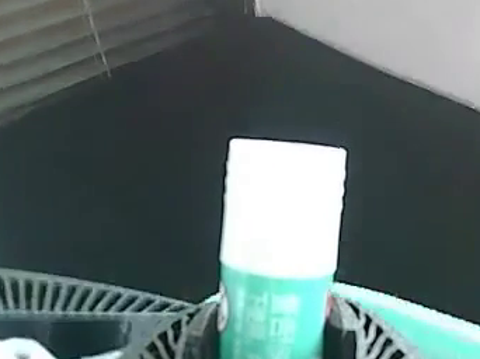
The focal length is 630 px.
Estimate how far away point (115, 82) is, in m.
0.734
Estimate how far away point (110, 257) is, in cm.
51.4
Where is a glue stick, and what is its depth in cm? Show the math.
Pixel: (274, 302)
Edges: (220, 346), (320, 352)
Span in pixels = √((320 − 220)² + (352 − 346)²) = 100 px
True span ≈ 1.9 cm
Depth = focal length × true span / span in pixels = 630 × 1.9 / 100 = 12.0 cm
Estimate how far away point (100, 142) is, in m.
0.642
